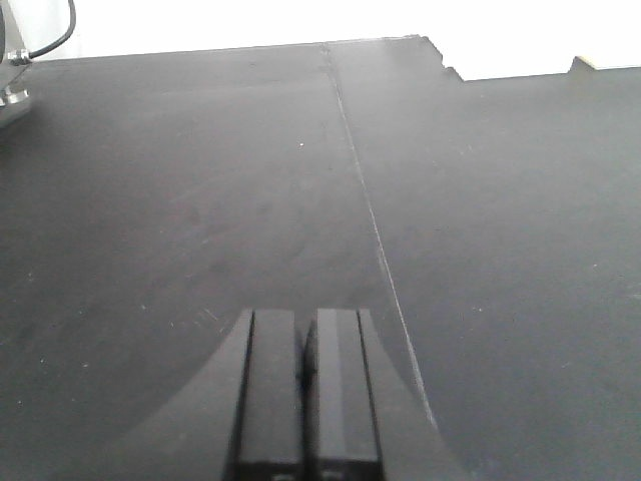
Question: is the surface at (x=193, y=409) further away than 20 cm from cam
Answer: No

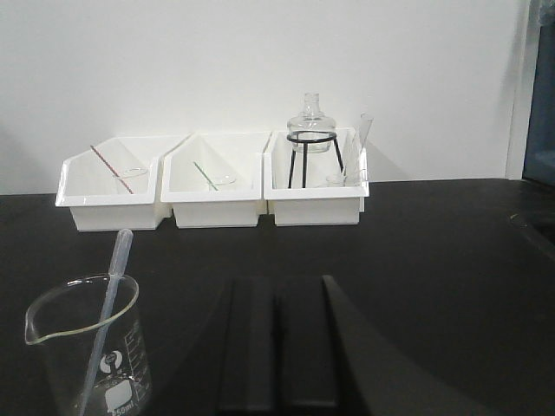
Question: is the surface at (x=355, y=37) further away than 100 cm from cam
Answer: No

